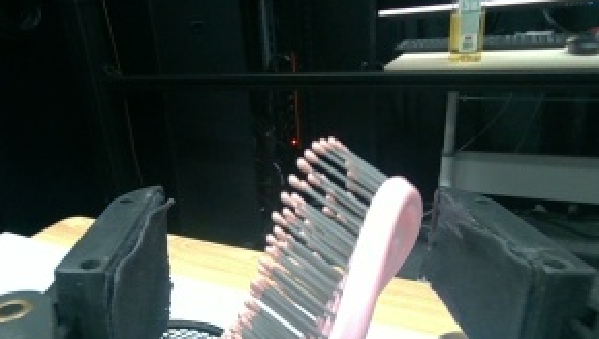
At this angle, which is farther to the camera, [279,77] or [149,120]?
[149,120]

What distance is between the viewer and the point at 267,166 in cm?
185.3

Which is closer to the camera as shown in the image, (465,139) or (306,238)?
(306,238)

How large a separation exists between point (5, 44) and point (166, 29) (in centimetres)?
48.1

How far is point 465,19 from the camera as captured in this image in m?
1.09

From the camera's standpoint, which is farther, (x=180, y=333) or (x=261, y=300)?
(x=180, y=333)

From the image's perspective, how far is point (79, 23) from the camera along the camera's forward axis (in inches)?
48.63

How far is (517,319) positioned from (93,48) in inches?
55.59

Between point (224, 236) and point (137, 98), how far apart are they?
56.9 cm

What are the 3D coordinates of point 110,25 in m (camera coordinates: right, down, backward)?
(-0.553, -0.419, -1.279)

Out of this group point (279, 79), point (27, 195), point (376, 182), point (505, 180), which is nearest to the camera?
point (376, 182)

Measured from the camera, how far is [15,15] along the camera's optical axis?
3.831ft

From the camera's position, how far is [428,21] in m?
1.61

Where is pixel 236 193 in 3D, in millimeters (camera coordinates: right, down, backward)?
(-227, 86, -1585)

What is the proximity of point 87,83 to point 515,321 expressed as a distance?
4.653 feet

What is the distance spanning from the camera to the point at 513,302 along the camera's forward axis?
7.6 centimetres

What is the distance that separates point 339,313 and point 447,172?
61.90 inches

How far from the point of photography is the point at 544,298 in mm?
71

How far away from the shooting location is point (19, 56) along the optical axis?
1.20 m

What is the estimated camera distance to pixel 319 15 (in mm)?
1785

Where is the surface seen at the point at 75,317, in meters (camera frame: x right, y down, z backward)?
(-0.035, 0.023, -0.065)

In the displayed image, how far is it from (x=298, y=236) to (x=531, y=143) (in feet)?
5.66

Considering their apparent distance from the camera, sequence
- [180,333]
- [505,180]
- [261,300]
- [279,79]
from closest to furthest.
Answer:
1. [261,300]
2. [180,333]
3. [279,79]
4. [505,180]
